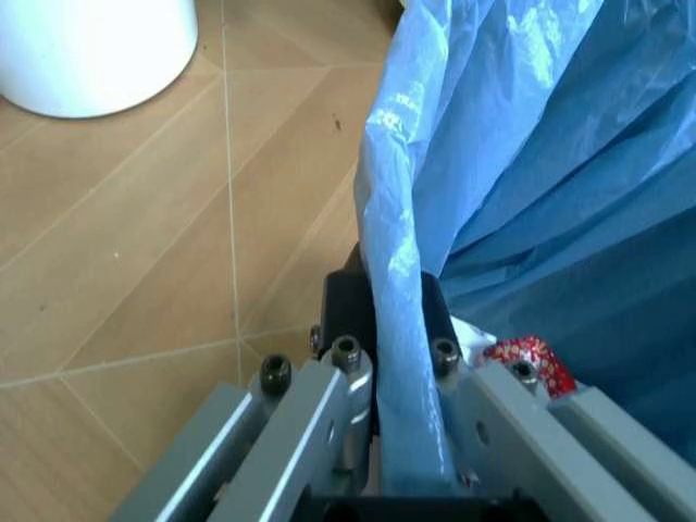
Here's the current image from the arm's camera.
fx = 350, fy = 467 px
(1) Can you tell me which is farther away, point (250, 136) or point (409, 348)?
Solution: point (250, 136)
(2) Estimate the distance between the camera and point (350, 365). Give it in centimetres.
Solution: around 8.7 cm
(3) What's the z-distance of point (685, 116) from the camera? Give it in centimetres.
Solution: around 14.8 cm
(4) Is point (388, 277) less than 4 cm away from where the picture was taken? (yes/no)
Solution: no
